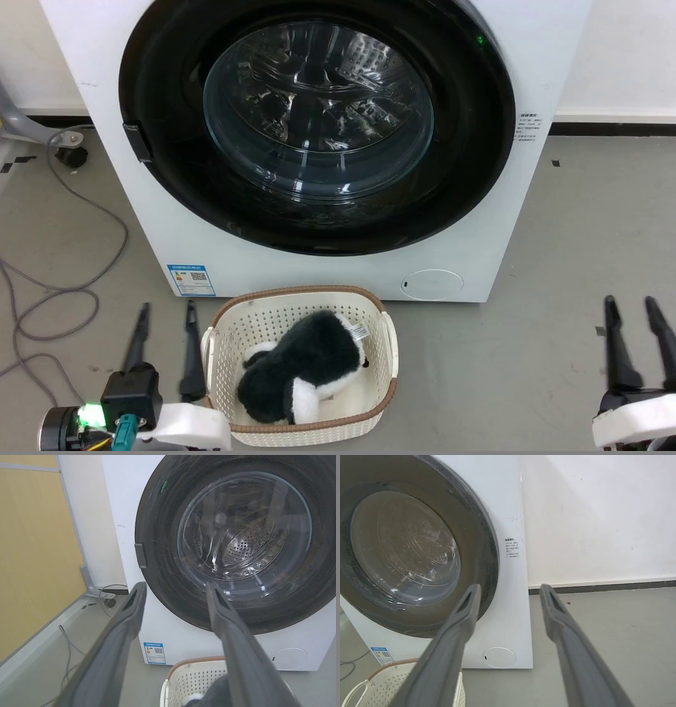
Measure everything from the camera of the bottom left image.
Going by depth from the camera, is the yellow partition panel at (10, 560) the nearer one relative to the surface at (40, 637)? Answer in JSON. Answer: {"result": true}
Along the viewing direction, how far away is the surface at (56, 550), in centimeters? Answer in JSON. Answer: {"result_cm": 91.5}
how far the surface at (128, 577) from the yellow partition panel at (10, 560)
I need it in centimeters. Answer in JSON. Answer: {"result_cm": 58.0}
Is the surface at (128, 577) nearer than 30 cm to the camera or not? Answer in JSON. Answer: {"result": false}
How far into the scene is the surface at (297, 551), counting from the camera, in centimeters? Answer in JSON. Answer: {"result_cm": 38.3}
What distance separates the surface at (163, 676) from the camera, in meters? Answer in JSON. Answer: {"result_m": 0.638}
